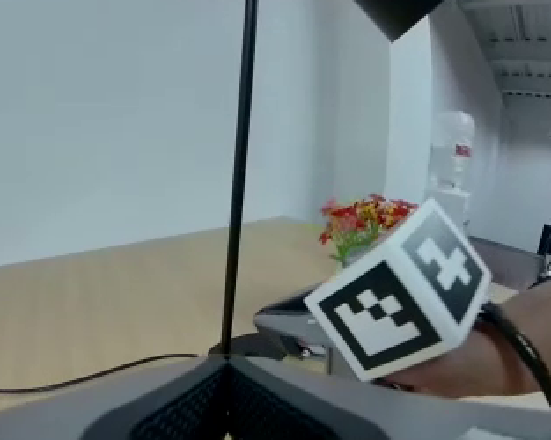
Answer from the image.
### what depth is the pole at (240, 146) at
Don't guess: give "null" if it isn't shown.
It's roughly 22.0 cm from the lens.

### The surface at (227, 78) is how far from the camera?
Close to 73.5 cm.

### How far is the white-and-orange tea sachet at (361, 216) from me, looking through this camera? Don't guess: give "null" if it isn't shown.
null

